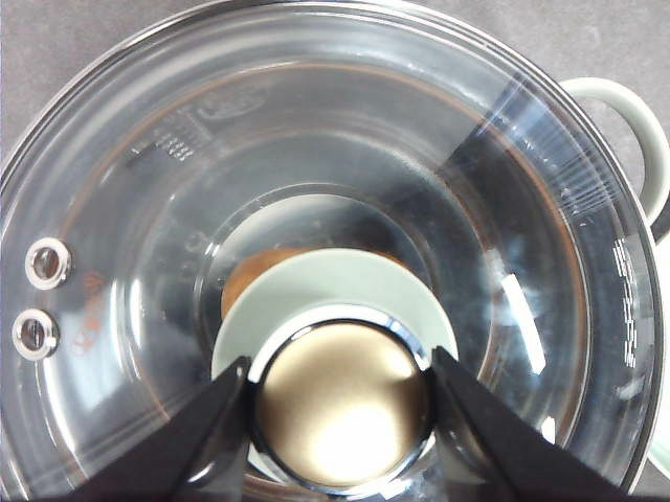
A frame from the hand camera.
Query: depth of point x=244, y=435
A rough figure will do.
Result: 11 cm
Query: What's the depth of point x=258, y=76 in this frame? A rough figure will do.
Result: 17 cm
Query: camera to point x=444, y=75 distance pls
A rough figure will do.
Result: 17 cm
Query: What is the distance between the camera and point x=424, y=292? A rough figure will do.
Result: 13 cm
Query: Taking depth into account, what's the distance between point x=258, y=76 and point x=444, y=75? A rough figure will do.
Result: 7 cm
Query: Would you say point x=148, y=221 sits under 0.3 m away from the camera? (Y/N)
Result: Y
